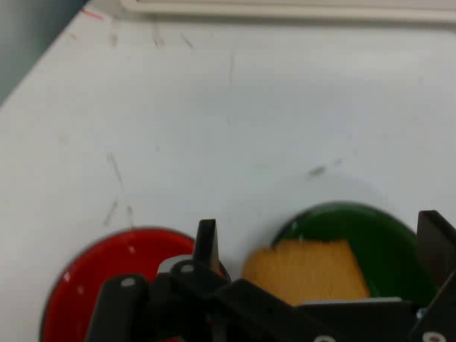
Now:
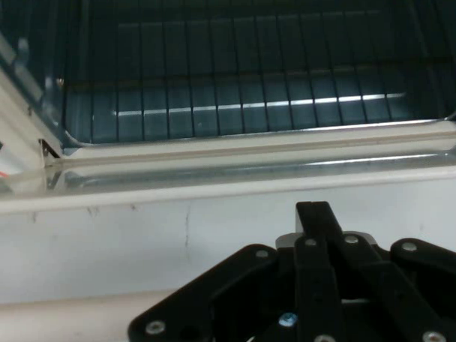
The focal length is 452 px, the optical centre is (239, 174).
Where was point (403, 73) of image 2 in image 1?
out of view
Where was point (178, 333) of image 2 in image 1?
on the gripper
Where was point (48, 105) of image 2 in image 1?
out of view
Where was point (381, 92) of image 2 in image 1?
out of view
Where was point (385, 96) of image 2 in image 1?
out of view
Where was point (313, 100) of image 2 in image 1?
out of view
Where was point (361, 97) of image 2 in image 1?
out of view
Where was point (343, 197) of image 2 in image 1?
[363, 59]
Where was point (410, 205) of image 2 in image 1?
[417, 69]
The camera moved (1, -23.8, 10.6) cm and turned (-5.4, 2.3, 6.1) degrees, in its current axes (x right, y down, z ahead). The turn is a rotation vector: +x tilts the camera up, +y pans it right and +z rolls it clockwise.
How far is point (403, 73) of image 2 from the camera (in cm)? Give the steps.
Match in image 1: out of view, so can't triangulate
Depth by eye ≈ 49.3 cm
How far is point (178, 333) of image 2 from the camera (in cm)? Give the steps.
Match in image 1: it moves with the camera, so can't triangulate
Depth by eye ≈ 10.6 cm
